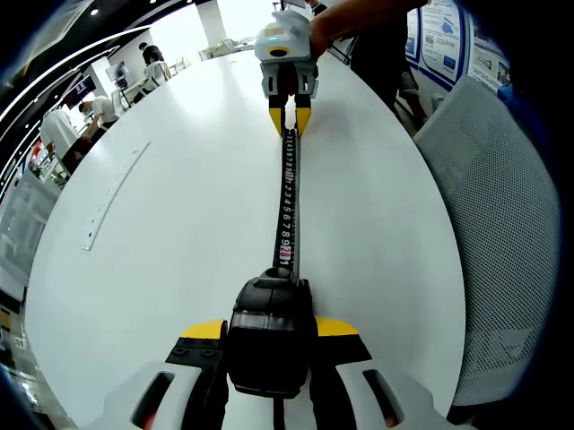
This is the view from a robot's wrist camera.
Query: farther from camera: the case near 271,344 than the spot at pixel 368,245? Answer yes or no.
Result: No.
Query: I need to know: is the spot at pixel 327,305 nearer the camera than the spot at pixel 171,248 is? Answer yes or no.
Result: Yes.
Query: Please report how much more distance separates the camera from the spot at pixel 227,89 than from the spot at pixel 211,259.
Result: 28.0 centimetres.
Query: Please tell me the depth of the spot at pixel 285,227 as seen from the camera.
Result: 20.2 centimetres.
Query: What is the Euclidean distance between the spot at pixel 227,89 and the case near 271,344?
Result: 65.2 centimetres.
